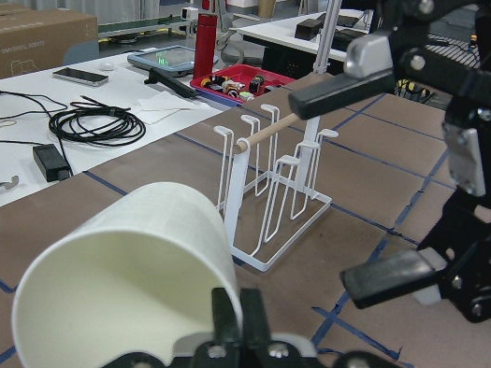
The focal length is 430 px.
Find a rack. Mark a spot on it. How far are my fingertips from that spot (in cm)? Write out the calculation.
Where the fingertips would meet: pixel (242, 315), depth ~ 16.0 cm
Rack: pixel (237, 191), depth ~ 57.5 cm
Ahead = object depth - fingertip depth = 57.5 - 16.0 = 41.5 cm
Right of the fingertips ~ 2.5 cm
Down from the fingertips ~ -1.6 cm
Distance = sqrt(ahead**2 + right**2 + down**2) = sqrt(41.5**2 + 2.5**2 + (-1.6)**2) = 41.6 cm
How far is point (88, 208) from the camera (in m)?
0.683
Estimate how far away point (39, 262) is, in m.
0.156
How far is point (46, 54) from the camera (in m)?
2.985
